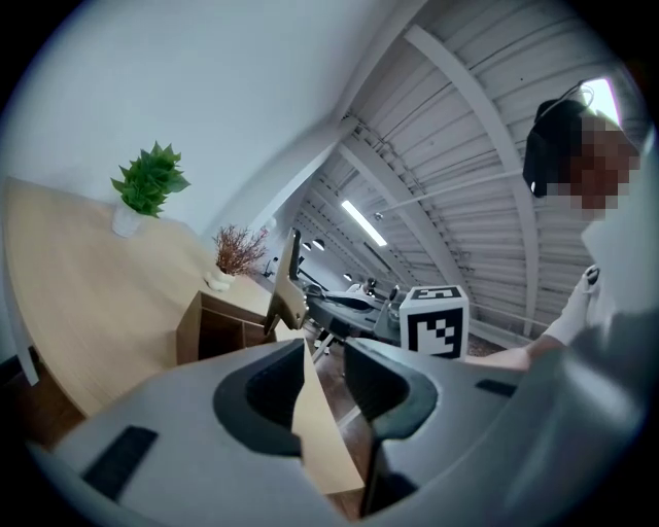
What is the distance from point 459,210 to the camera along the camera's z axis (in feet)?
5.716

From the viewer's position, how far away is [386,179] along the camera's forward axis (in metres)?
1.931

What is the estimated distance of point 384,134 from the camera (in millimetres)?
1552

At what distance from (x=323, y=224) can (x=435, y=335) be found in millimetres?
4245

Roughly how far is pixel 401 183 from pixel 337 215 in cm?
210.8

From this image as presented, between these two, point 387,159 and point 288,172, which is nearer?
point 288,172

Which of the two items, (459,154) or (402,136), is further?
(402,136)

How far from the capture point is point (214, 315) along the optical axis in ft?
0.783

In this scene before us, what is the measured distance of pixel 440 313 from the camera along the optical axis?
0.389 feet

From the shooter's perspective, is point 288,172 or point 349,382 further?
point 288,172

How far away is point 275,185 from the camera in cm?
139.5

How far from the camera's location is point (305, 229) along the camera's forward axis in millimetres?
4179

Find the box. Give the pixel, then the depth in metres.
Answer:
(218,325), 0.249 metres

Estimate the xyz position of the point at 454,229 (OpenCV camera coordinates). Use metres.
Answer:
(1.962, -0.582, 2.069)

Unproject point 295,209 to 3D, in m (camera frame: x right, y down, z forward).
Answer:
(-0.974, -1.514, 4.004)

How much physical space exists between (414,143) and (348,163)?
4.115 feet

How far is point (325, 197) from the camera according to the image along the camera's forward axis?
3.534m

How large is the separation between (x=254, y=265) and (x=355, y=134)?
7.295 ft
